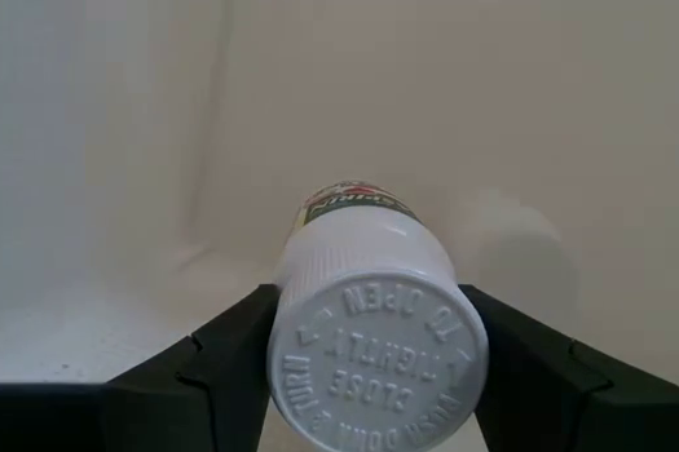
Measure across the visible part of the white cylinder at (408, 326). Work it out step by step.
Physical size: about 4.1 cm
Edge pixels: (278, 312), (485, 335)
Size in the image = sqrt((485 - 278)^2 + (335 - 312)^2) = 208 px
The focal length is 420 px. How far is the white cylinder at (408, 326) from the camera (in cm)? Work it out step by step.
Depth = focal length * physical size / size in the image = 420 * 4.1 / 208 = 8.3 cm
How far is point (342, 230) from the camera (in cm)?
10.0
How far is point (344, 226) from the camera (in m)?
0.102
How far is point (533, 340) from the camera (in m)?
0.074
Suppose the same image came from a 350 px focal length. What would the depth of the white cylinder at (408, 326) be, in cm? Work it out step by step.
Depth = focal length * physical size / size in the image = 350 * 4.1 / 208 = 6.9 cm
